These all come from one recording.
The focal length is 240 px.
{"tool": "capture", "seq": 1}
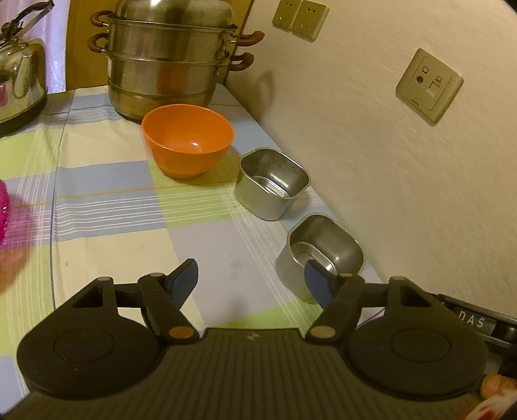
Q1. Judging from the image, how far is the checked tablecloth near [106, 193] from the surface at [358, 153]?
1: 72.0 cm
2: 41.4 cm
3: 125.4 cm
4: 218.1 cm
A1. 2

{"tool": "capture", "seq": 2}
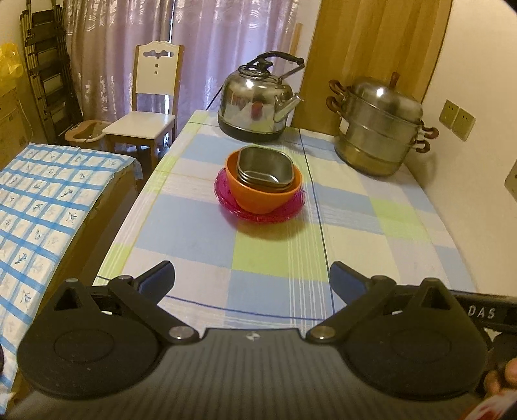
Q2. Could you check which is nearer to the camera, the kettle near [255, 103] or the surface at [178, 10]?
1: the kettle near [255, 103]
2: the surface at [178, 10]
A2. 1

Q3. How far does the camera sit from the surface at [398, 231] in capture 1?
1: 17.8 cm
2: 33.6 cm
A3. 2

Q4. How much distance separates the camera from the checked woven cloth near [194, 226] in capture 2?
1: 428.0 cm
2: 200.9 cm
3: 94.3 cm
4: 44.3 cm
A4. 4

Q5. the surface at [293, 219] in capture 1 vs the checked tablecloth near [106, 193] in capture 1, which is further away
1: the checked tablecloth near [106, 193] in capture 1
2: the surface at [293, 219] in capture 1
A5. 2

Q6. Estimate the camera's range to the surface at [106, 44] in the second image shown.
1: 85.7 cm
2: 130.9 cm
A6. 2

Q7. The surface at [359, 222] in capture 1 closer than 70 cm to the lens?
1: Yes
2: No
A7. 1

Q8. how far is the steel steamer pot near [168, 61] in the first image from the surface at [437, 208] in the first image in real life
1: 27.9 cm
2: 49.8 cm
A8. 2

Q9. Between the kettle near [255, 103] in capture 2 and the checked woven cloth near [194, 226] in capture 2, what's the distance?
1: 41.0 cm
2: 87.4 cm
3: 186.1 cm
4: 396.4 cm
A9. 1

